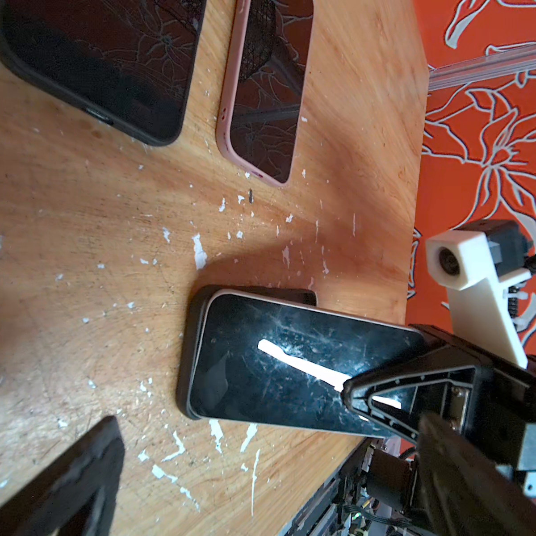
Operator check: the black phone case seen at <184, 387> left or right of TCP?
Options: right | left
left
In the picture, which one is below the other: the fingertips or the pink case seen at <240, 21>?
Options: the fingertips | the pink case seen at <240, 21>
the fingertips
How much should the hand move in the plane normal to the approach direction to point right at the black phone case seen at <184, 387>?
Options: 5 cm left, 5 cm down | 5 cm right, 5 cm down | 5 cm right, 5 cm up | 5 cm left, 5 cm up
5 cm left, 5 cm down
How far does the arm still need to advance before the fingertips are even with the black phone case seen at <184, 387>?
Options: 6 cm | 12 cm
6 cm
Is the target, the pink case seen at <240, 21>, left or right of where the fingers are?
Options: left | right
left
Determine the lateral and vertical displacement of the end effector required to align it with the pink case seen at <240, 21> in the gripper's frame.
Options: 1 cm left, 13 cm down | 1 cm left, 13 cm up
1 cm left, 13 cm up
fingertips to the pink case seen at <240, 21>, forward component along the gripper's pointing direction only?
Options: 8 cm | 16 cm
16 cm
